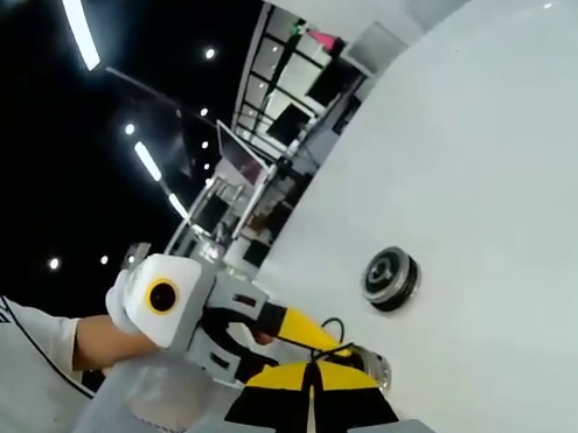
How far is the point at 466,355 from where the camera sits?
81 millimetres

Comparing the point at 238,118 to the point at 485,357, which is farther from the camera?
the point at 238,118

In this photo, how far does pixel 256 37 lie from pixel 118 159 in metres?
2.51

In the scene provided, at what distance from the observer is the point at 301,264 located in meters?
0.36

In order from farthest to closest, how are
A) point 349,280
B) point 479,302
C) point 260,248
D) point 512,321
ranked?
1. point 260,248
2. point 349,280
3. point 479,302
4. point 512,321

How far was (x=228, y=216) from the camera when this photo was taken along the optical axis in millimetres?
3795

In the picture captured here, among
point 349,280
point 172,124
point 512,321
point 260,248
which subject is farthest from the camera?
point 260,248

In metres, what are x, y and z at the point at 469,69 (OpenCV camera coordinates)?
(0.243, -0.218, 0.231)

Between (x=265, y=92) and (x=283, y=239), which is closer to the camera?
(x=283, y=239)

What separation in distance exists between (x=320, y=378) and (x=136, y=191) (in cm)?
418.2

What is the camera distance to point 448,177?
17.3 cm

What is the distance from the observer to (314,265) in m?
0.32

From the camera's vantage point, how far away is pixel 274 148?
4.90 metres

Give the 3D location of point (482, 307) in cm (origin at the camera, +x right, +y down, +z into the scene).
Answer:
(9.6, 4.3, 8.9)

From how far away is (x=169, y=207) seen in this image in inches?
182.18

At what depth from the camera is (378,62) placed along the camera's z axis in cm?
146.0

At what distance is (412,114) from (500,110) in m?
0.19

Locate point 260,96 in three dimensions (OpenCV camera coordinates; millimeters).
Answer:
(-543, -2201, 4124)

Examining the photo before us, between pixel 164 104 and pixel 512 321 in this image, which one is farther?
pixel 164 104

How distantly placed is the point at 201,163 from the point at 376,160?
16.752ft

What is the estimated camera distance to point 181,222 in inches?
209.10

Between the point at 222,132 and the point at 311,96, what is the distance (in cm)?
301.5

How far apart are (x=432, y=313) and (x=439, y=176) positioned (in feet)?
0.41
